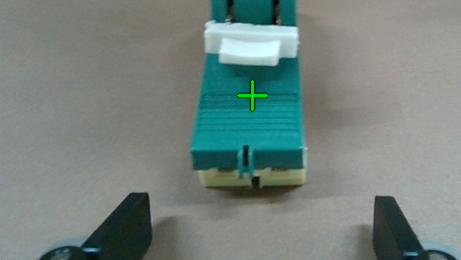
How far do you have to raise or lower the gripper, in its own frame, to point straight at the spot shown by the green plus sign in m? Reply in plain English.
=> Target offset 0.053 metres up.
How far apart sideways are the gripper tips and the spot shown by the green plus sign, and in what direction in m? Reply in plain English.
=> I'd say 0.004 metres left.
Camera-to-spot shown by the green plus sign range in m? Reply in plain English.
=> Maybe 0.160 metres.
